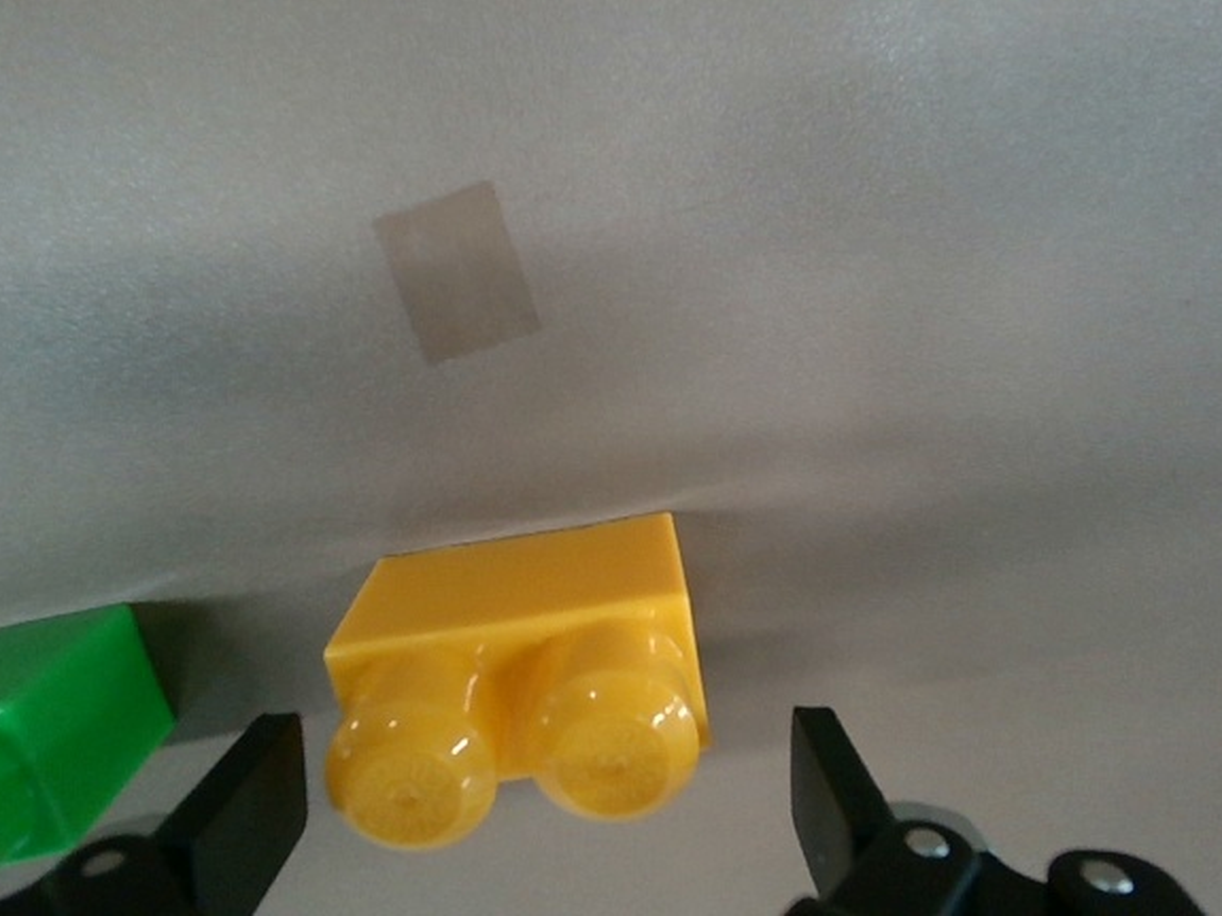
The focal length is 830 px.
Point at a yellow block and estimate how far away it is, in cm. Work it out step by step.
Location: (491, 662)
Edges: (344, 712), (695, 658)
Size in pixels = sqrt((695 - 344)^2 + (712 - 658)^2) = 355 px
Real size ≈ 5.7 cm
Depth = focal length * real size / size in pixels = 830 * 5.7 / 355 = 13.3 cm
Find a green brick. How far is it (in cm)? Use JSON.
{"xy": [41, 715], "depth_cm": 14.4}
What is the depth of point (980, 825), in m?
0.190
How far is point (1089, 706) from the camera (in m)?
0.183
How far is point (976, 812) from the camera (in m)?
0.189
